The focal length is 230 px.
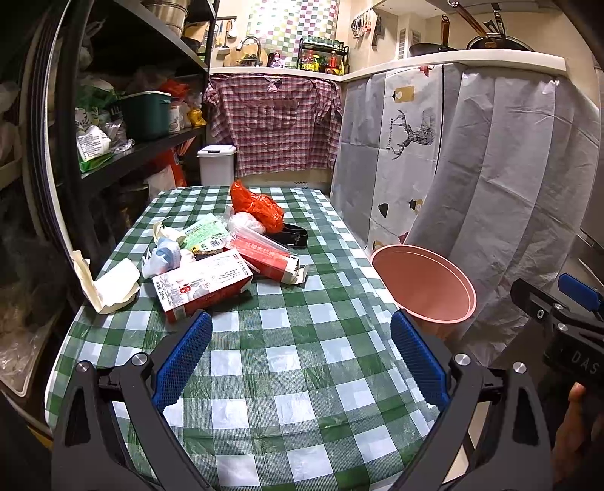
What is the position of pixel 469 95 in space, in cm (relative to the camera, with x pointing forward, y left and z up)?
(37.9, -42.1, 38.2)

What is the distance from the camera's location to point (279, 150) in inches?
51.99

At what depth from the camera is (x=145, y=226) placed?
1.370 ft

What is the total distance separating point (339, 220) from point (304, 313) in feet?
0.97

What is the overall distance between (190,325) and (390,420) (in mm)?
201

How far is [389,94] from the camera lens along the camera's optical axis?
0.70 m

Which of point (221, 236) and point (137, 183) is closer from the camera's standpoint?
point (221, 236)

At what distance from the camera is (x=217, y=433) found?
0.14 meters

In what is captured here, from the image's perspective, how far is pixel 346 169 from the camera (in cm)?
119.5

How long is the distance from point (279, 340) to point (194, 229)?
0.27 metres

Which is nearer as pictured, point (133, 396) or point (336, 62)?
point (133, 396)

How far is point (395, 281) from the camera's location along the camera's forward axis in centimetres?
55.3

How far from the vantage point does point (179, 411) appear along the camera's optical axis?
0.15m

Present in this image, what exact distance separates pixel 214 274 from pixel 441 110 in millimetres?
704

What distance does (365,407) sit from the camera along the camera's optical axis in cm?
17.8

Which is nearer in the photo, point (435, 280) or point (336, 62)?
point (435, 280)

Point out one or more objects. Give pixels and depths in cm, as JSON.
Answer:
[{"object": "orange plastic bag", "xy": [257, 208], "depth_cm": 41.7}, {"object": "red-and-white carton", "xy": [202, 289], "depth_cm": 24.6}, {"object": "table", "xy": [287, 378], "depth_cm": 20.3}, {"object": "red packet", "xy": [266, 259], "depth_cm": 31.8}]

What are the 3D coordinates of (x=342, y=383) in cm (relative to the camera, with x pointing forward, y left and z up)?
(20.2, -4.0, -13.8)
